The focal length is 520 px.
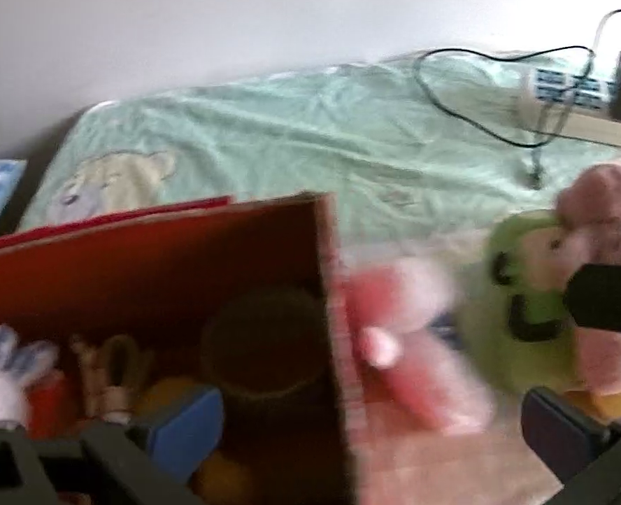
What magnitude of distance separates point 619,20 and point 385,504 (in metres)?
0.650

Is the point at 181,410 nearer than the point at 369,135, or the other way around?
the point at 181,410

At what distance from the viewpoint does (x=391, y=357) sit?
283 millimetres

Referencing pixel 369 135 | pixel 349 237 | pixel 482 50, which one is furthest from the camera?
pixel 482 50

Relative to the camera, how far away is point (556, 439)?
0.341 ft

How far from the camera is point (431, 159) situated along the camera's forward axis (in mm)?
480

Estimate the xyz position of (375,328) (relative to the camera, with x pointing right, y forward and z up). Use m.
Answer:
(0.036, 0.283, -0.042)

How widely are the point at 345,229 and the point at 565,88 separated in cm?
28.8

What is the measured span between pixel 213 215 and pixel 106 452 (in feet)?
0.672

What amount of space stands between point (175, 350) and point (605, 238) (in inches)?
11.45

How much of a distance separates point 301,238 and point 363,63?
1.337 feet

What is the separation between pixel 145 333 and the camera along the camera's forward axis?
0.345m

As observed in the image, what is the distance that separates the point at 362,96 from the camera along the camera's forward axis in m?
0.568

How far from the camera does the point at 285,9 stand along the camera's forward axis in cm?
57.4

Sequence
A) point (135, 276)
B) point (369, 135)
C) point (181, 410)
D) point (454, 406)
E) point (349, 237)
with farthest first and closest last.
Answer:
1. point (369, 135)
2. point (349, 237)
3. point (135, 276)
4. point (454, 406)
5. point (181, 410)

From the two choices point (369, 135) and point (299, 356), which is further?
point (369, 135)

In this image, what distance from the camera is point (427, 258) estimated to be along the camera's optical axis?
0.402 m

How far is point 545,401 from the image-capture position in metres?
0.114

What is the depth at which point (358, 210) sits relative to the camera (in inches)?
17.66

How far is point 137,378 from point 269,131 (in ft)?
1.043

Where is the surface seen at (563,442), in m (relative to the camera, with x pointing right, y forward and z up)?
(0.055, 0.100, -0.042)

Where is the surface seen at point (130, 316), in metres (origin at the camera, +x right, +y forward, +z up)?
(-0.121, 0.333, -0.042)

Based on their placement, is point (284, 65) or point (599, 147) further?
point (284, 65)
